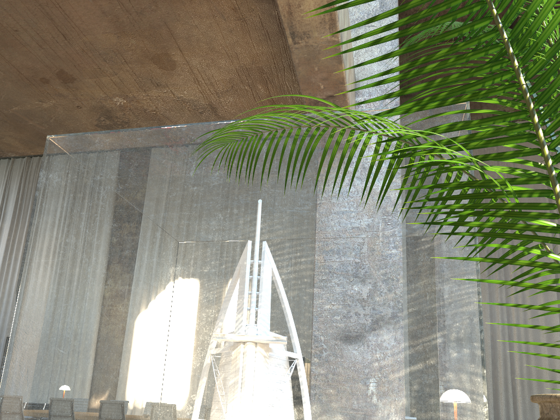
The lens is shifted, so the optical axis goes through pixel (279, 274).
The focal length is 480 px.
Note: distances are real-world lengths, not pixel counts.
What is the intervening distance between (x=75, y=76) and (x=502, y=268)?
419 inches

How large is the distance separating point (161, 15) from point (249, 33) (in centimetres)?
67

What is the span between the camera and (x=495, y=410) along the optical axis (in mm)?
11060

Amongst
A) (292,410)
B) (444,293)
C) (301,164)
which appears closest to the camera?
(301,164)

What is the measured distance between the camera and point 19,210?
15.6 m

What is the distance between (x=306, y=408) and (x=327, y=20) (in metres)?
34.6

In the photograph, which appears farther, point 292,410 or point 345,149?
point 292,410

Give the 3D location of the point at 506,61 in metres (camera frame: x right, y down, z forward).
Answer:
(0.16, -0.15, 0.34)

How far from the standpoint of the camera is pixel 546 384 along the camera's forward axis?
11.0 m

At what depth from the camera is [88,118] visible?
4.98 metres

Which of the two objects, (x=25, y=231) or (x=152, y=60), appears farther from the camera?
(x=25, y=231)

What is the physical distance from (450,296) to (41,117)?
47631 millimetres

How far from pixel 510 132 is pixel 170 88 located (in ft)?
14.9

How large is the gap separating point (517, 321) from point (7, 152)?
10.9 m

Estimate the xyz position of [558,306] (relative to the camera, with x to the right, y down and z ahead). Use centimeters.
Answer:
(660, 75, 1138)

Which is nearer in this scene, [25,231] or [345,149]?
[345,149]

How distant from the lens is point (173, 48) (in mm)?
3934

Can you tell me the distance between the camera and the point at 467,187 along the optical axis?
39cm

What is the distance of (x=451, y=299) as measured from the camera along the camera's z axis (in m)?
48.9

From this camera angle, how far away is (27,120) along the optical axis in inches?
200

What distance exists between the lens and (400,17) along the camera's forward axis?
43.4 ft

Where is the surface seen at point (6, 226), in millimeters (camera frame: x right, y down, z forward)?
(-8844, -1561, 15528)

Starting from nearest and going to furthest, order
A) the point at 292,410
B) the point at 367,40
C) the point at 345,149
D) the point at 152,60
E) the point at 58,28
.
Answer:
1. the point at 345,149
2. the point at 58,28
3. the point at 152,60
4. the point at 367,40
5. the point at 292,410
